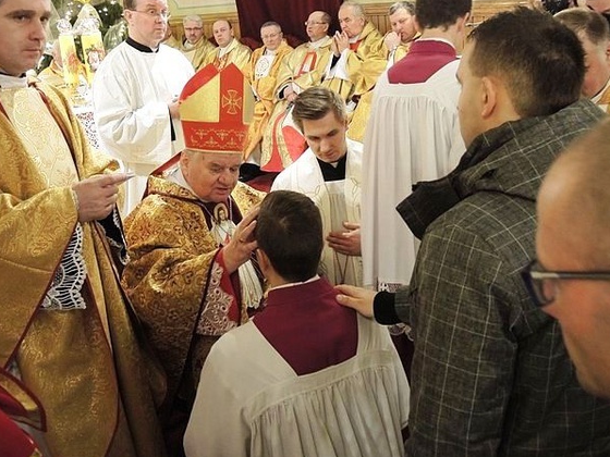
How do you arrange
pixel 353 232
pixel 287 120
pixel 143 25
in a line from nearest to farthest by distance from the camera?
pixel 353 232, pixel 143 25, pixel 287 120

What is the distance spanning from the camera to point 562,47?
4.89ft

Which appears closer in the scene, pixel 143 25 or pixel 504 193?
pixel 504 193

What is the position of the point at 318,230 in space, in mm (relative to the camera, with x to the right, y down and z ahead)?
(36, 4, 2108)

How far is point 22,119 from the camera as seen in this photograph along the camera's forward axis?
2498 millimetres

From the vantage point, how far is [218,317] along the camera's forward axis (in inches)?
108

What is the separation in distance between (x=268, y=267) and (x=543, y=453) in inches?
35.0

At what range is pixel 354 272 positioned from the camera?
3.49m

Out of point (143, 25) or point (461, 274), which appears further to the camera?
point (143, 25)

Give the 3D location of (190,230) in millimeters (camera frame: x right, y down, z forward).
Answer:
(-417, 6, 2844)

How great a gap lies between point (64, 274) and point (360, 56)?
5.86m

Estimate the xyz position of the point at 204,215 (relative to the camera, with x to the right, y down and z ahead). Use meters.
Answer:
(-0.37, -0.05, 2.90)

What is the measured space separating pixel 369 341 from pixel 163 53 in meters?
3.62

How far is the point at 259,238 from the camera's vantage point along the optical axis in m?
2.11

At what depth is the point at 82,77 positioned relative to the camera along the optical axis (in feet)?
21.8

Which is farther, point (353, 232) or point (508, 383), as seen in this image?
point (353, 232)

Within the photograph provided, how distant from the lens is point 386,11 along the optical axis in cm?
841

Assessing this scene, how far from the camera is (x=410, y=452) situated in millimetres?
1588

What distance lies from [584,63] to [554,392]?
25.0 inches

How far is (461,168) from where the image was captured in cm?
156

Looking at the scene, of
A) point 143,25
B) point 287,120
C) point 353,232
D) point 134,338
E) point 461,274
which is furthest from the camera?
point 287,120

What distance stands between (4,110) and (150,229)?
0.65m

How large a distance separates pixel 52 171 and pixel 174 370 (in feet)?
2.80
